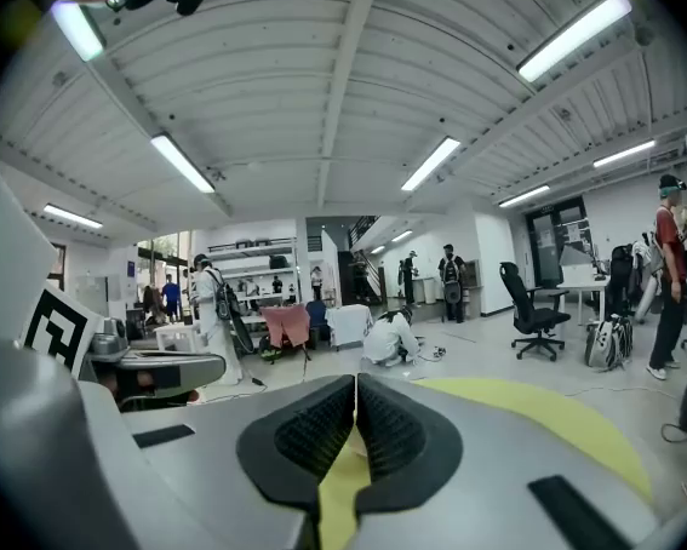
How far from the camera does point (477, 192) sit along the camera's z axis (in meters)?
3.684

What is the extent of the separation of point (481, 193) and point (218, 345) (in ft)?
19.815

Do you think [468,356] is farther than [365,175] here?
No

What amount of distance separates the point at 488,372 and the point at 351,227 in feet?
15.608

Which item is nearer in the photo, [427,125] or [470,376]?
[470,376]

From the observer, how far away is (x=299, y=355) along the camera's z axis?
2.889 meters

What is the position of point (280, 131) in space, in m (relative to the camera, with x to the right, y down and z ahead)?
(-0.802, -1.790, 1.953)

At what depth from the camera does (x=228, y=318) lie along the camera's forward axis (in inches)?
77.82

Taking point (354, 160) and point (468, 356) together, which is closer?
point (468, 356)

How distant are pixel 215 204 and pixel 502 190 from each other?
634.2 cm

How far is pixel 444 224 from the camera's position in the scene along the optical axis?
4663mm

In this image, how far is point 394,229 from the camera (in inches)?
196.03

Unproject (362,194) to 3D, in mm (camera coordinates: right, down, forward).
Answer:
(409, -1781, 3889)

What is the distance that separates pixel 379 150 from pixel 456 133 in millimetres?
1148

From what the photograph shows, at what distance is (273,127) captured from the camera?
1.874m

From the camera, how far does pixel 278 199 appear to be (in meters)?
3.680

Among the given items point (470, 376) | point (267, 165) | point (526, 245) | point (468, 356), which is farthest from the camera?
point (526, 245)

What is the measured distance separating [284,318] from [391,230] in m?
3.783

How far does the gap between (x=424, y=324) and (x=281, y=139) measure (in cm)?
426.4

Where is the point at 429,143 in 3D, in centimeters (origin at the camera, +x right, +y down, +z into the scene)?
(124.4, -199.6, 228.4)

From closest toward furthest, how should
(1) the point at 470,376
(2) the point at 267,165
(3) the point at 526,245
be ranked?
(1) the point at 470,376, (2) the point at 267,165, (3) the point at 526,245

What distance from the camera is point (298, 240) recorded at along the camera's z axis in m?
3.976

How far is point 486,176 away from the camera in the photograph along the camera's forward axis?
2967 mm
